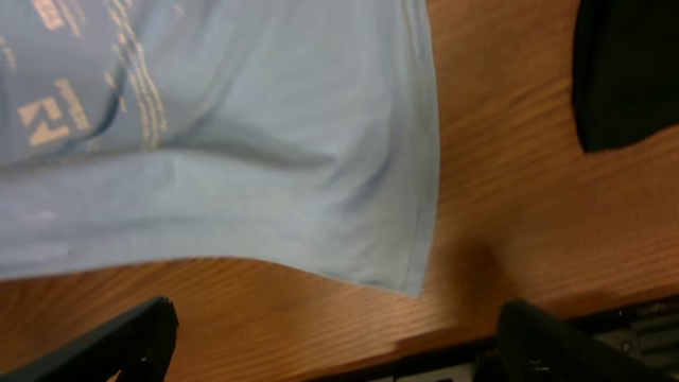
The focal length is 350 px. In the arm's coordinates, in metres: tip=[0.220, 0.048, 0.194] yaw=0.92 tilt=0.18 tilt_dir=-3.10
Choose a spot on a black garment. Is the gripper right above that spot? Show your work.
Black garment: at (626, 56)
Where the gripper would land: (365, 163)
Error right in the picture: about 0.175 m
Error up in the picture: about 0.082 m
Picture right, in the arm's axes = (cos(yaw), sin(yaw)) = (cos(0.92), sin(0.92)) = (0.606, 0.796)
Picture up, in the arm's axes = (-sin(yaw), cos(yaw)) = (-0.796, 0.606)
Move = error right * picture right + error up * picture up = 0.175 * (0.606, 0.796) + 0.082 * (-0.796, 0.606) = (0.041, 0.189) m
Goal = tip + move = (0.220, 0.048) + (0.041, 0.189) = (0.261, 0.237) m
Distance to move = sqrt(0.041^2 + 0.189^2) = 0.193 m
Lined up (within 0.02 m)? 0.193 >= 0.02, so no
